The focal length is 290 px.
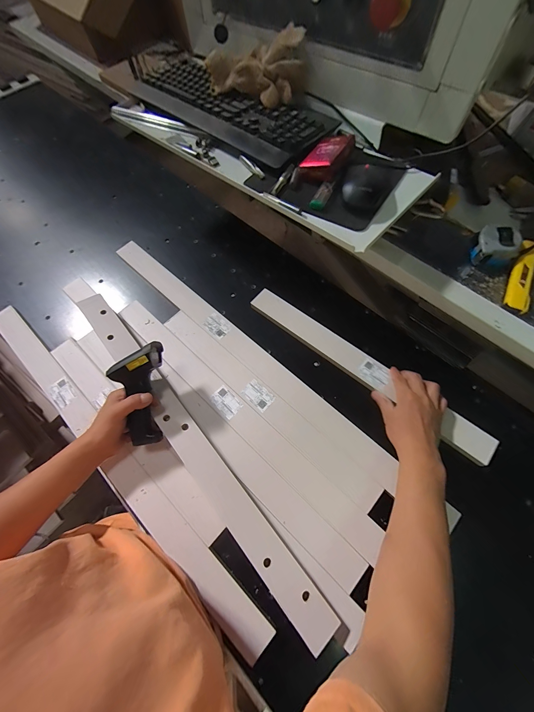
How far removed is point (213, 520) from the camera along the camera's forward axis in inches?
18.05

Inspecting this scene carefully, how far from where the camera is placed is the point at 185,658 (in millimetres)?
257

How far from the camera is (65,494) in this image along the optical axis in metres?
0.435

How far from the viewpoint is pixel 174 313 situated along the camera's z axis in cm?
63.8

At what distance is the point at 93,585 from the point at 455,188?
827 millimetres

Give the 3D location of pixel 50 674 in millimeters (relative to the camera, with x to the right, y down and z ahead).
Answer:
(-146, 215, 194)

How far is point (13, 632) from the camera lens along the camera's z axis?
21.4 cm

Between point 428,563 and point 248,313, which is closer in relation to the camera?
point 428,563

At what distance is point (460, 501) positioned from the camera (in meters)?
0.479

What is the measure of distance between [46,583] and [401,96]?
766mm

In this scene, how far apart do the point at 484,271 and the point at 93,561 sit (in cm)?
72.1

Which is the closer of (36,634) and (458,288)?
(36,634)

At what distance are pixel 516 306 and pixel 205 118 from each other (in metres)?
0.621

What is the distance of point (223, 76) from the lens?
20.23 inches

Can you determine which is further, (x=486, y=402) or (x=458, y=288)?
(x=486, y=402)

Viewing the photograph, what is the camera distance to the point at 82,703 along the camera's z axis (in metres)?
0.185

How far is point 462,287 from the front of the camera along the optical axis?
477 millimetres

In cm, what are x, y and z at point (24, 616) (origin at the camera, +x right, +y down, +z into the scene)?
(-19.6, 21.0, 23.1)

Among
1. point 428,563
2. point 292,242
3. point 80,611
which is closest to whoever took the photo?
point 80,611

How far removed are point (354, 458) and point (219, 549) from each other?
263 millimetres

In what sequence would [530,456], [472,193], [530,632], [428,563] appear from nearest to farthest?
[428,563]
[530,632]
[530,456]
[472,193]

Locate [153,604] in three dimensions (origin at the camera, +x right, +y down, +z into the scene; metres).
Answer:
(-0.123, 0.267, 0.309)

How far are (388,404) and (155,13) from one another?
43.35 inches
